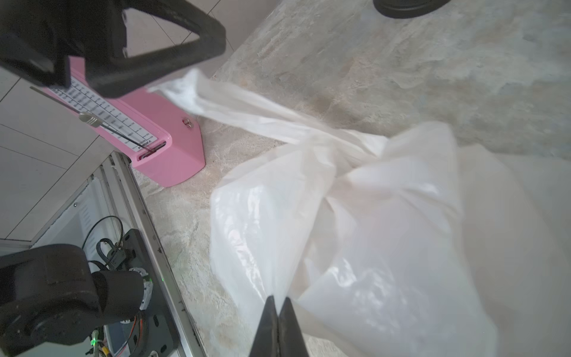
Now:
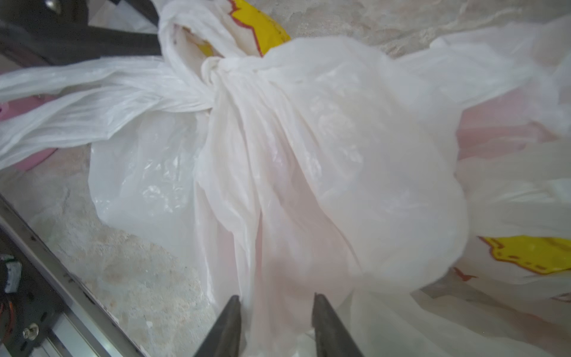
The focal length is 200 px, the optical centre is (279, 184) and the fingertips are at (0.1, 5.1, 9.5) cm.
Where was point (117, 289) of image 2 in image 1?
[226, 355]
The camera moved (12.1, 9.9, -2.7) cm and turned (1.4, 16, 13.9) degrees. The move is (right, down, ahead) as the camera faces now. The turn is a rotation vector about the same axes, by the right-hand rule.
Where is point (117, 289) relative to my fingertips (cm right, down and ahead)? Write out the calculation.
Match in image 1: (226, 355)
Lens distortion: small
Without the rotation = (226, 355) rotated by (-1.4, -16, -13.9) degrees = (209, 396)
Shift in y = 396 - 289 = 107 px
Pixels from centre = 396 - 184 = 212 px
Depth = (focal length * move down - pixels from centre * move ahead) / shift = (200 * 9.9 - 212 * (-2.7)) / 107 = (1980 - (-572.4)) / 107 = 2552.4 / 107 = 23.9 cm
Right of the camera ~ -19.4 cm
Down from the camera ~ 11.7 cm
Offset = (right, down, depth) - fingertips = (-19.4, 11.7, 23.9) - (0.1, 5.1, 9.5) = (-19.5, 6.6, 14.4) cm
If I closed now, would that point be between the fingertips? no
